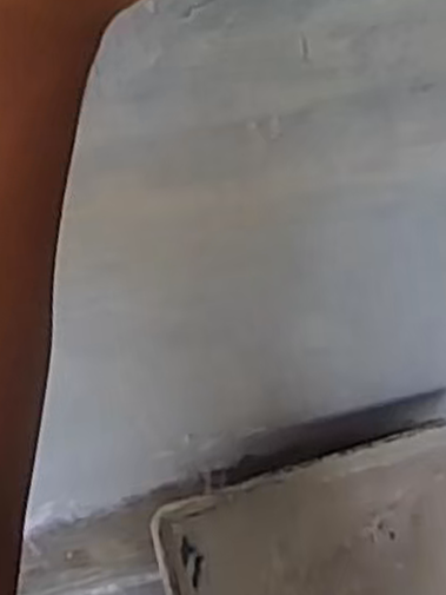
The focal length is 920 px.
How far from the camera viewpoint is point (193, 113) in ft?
1.634

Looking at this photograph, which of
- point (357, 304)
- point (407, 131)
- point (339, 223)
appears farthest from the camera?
point (357, 304)

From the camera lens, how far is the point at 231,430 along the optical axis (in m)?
0.945

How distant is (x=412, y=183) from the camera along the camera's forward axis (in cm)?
62.0

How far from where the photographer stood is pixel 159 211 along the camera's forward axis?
576 mm

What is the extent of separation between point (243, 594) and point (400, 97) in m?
0.569

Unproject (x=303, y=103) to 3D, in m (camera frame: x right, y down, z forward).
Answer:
(0.046, -0.111, 0.513)

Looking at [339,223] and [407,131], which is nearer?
[407,131]

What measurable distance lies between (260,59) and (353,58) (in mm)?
55

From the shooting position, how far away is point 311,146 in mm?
547

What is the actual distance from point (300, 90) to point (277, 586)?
22.91 inches

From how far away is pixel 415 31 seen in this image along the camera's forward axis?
1.589 ft

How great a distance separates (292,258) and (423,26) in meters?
0.221

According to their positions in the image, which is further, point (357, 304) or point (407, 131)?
point (357, 304)

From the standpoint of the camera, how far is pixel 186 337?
0.741m

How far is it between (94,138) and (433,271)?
362mm

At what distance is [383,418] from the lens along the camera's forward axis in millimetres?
1040

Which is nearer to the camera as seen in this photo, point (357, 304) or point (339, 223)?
point (339, 223)

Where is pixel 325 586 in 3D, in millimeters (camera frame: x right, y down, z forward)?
(99, 276, 936)

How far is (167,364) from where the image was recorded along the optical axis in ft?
2.548

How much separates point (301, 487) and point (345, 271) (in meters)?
0.341

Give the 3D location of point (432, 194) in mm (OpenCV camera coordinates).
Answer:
(148, -73, 644)

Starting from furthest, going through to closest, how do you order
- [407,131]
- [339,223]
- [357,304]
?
[357,304] > [339,223] > [407,131]
